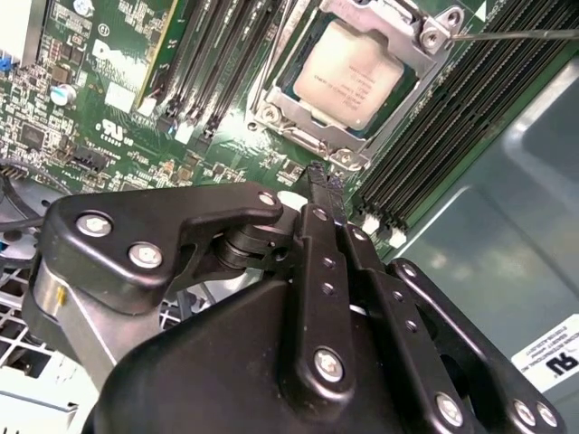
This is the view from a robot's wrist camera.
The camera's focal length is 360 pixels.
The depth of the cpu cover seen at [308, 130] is 19cm.
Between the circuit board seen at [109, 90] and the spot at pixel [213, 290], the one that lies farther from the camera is the spot at pixel [213, 290].
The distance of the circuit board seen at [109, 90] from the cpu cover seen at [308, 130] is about 10cm.
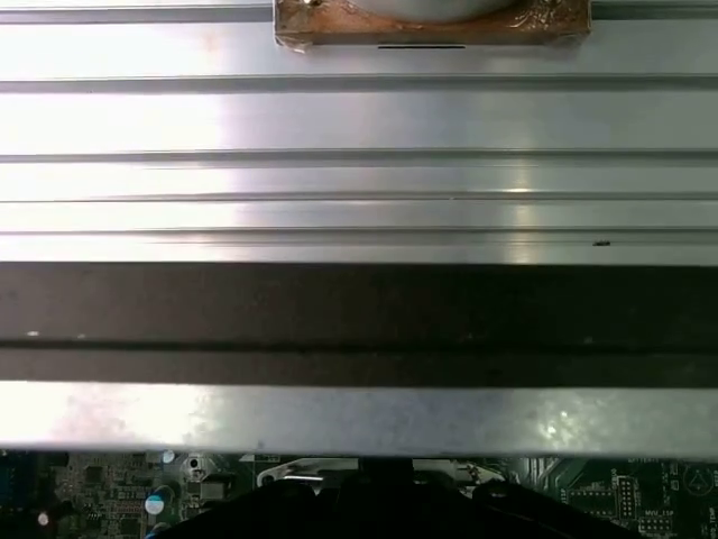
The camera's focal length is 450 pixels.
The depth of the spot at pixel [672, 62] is 22cm.
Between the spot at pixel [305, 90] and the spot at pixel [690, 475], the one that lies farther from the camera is the spot at pixel [305, 90].
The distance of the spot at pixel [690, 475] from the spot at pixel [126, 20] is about 34cm.
